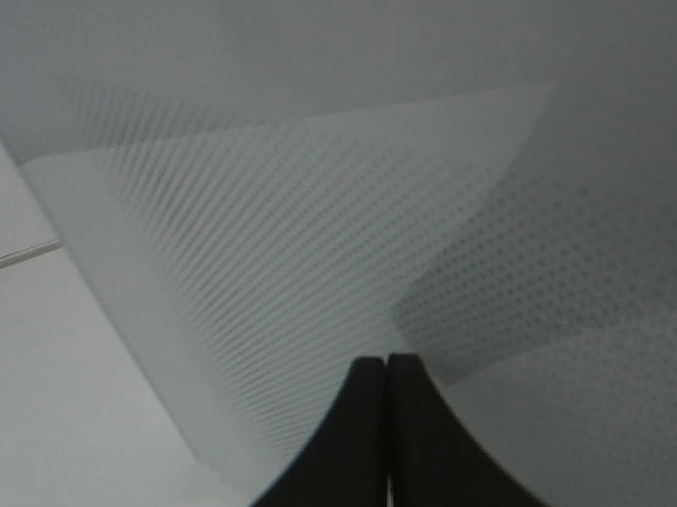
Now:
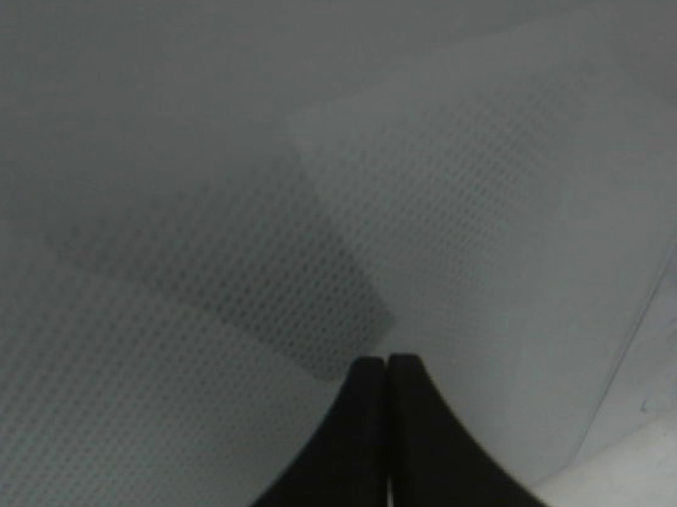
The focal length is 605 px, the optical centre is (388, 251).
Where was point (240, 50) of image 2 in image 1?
out of view
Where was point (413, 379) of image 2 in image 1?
on the gripper
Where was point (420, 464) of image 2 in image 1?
on the gripper
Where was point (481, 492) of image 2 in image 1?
on the gripper
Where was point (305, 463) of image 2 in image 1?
on the gripper
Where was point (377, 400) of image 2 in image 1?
on the gripper
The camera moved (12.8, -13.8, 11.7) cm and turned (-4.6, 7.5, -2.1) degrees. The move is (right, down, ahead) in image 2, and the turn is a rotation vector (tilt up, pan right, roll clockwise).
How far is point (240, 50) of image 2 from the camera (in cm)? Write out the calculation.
Match in image 1: out of view, so can't triangulate
Estimated depth ≈ 8.2 cm
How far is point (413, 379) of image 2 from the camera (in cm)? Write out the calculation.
Match in image 1: it moves with the camera, so can't triangulate
Estimated depth ≈ 10.5 cm
